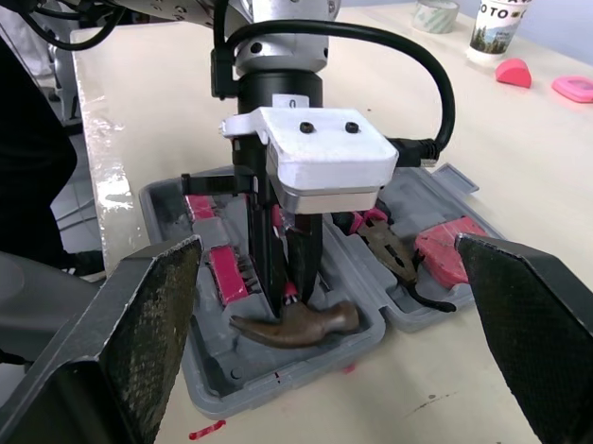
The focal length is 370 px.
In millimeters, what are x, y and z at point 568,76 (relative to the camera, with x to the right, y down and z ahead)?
(417, -224, 568)

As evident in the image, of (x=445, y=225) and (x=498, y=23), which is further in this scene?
(x=498, y=23)

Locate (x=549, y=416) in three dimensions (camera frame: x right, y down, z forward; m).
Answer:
(0.046, 0.035, 0.066)

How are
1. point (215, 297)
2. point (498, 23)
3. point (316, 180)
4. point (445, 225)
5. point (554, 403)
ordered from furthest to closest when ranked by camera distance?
point (498, 23) → point (445, 225) → point (215, 297) → point (316, 180) → point (554, 403)

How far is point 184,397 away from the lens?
8.11 inches

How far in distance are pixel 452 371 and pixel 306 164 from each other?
16.9cm

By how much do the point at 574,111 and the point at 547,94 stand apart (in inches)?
1.87

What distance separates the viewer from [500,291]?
0.081 metres

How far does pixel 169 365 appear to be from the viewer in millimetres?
76

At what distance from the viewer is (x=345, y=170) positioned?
137 millimetres

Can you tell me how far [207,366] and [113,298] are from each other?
164mm

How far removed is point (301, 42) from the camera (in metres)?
0.184

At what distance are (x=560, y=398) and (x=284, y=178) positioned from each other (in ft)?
0.325

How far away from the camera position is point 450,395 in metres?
0.213

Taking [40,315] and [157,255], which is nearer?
[157,255]

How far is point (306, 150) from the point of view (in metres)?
0.134

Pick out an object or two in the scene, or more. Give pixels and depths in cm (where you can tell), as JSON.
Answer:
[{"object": "table", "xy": [152, 120], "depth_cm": 42.8}, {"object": "red block", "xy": [451, 250]}, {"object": "grey tool case", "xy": [208, 384], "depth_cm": 20.1}, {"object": "hammer", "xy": [294, 328], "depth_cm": 21.5}]

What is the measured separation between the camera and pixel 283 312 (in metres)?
0.220
